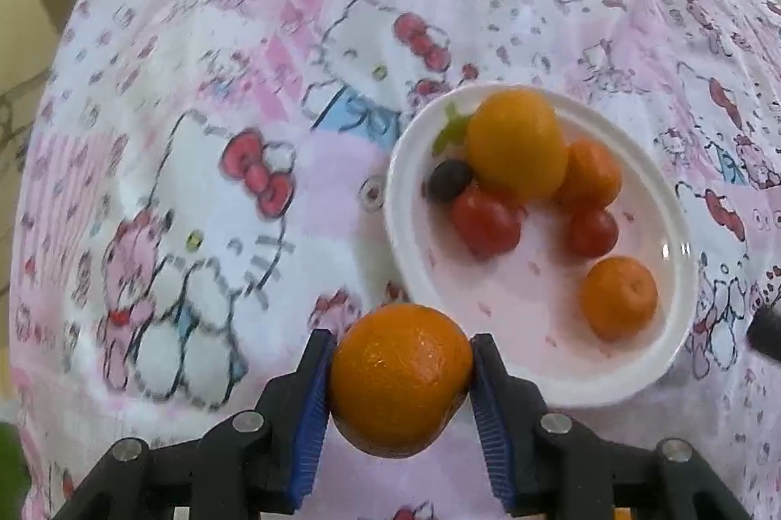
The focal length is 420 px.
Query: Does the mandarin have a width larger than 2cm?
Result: Yes.
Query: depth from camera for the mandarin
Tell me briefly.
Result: 9.5cm from the camera.
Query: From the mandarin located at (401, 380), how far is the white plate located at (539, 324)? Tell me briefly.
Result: Roughly 13.7cm in a straight line.
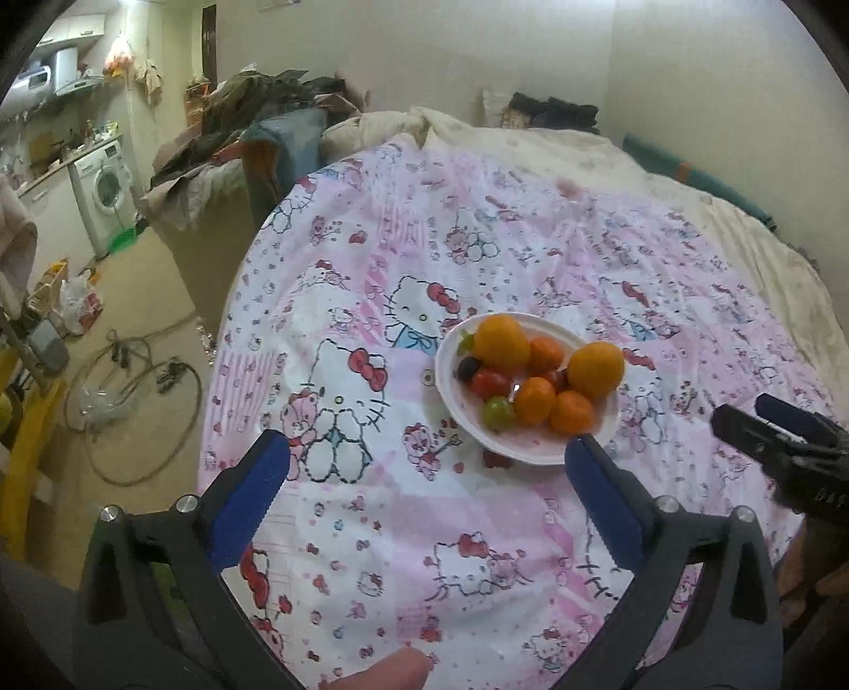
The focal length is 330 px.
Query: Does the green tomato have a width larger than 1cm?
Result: Yes.
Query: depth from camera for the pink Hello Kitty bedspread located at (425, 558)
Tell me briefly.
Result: 19.6cm from the camera.
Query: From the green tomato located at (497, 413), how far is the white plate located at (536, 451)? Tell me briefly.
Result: Roughly 5.1cm in a straight line.
